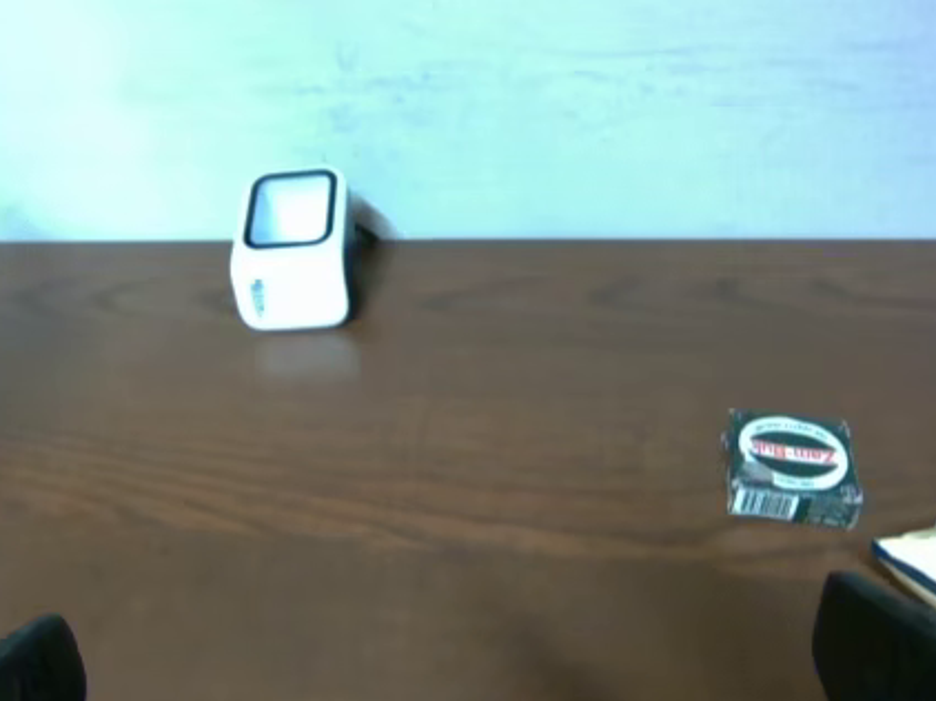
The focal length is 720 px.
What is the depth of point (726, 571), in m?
0.369
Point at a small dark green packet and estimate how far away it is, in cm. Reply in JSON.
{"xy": [795, 484], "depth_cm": 37.7}
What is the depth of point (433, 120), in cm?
57.9
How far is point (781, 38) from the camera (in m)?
0.495
